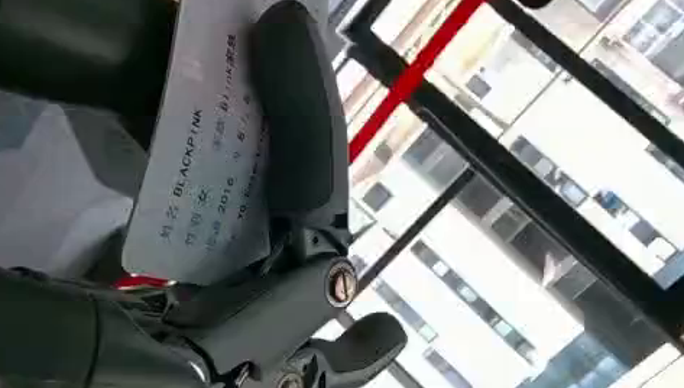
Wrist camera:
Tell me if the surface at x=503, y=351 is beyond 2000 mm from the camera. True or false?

true

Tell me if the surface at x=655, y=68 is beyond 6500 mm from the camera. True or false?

false

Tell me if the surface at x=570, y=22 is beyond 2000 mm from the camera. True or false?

true

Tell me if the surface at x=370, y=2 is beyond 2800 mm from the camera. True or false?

true

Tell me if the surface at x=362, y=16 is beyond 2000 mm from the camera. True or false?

true

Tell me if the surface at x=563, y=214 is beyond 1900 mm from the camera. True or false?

true

